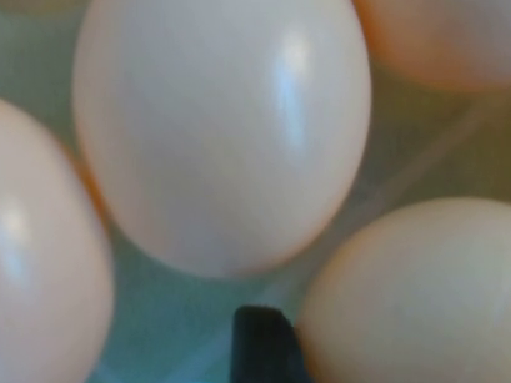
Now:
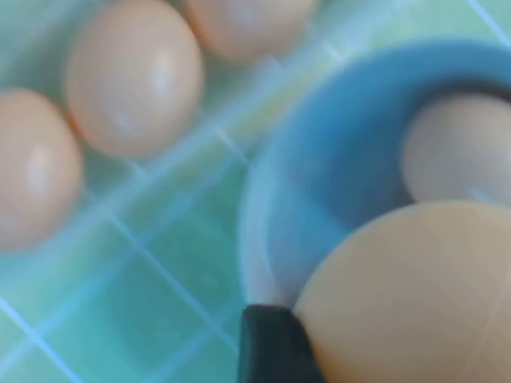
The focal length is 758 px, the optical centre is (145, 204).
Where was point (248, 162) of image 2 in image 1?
out of view
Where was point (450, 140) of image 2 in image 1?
out of view
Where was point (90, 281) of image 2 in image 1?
out of view
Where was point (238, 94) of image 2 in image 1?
out of view
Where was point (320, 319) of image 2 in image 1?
moved
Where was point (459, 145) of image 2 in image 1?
out of view
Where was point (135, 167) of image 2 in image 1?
out of view
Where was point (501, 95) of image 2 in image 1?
out of view
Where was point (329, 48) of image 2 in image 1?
out of view
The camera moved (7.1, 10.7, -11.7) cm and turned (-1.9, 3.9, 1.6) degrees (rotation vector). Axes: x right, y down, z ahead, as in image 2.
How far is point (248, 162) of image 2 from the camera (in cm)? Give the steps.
Match in image 1: out of view, so can't triangulate
Estimated depth ~ 27.1 cm
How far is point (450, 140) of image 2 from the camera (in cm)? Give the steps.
Match in image 1: out of view, so can't triangulate
Estimated depth ~ 23.6 cm
